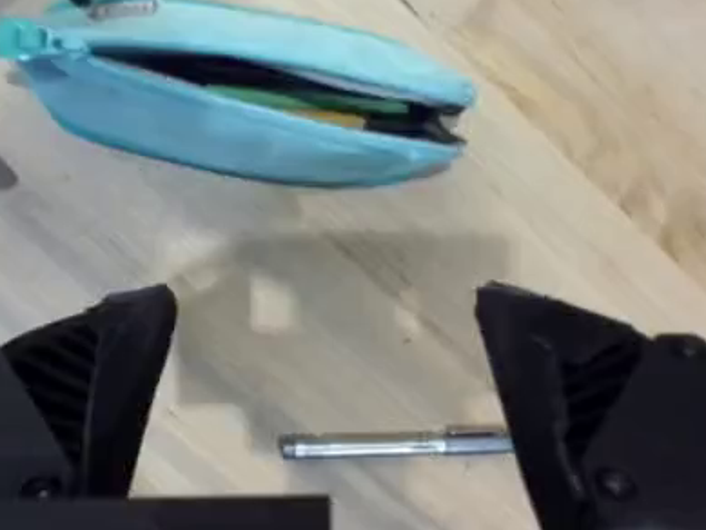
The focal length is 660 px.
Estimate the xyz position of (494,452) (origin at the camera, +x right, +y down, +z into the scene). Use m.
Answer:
(0.085, 0.113, 0.407)

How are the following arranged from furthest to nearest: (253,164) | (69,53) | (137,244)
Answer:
(137,244), (253,164), (69,53)

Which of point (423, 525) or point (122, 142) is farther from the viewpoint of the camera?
point (423, 525)

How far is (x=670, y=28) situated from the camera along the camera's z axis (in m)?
0.416

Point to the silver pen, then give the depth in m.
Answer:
(394,447), 0.403 m

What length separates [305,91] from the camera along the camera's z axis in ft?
1.094

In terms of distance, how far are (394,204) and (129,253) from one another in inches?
6.23

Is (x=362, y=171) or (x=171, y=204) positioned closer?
(x=362, y=171)

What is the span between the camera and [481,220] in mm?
406

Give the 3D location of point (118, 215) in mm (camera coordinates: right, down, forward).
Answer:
(-135, -29, 377)

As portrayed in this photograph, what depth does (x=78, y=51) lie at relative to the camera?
0.907 feet

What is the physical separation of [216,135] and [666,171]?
280mm

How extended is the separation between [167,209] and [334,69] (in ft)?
0.453

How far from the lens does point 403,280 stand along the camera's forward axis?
40.2 cm

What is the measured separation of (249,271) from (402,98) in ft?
0.431

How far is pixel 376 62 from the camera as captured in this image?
1.074ft

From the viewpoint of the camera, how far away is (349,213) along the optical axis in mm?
395

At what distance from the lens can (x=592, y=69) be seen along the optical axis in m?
0.410
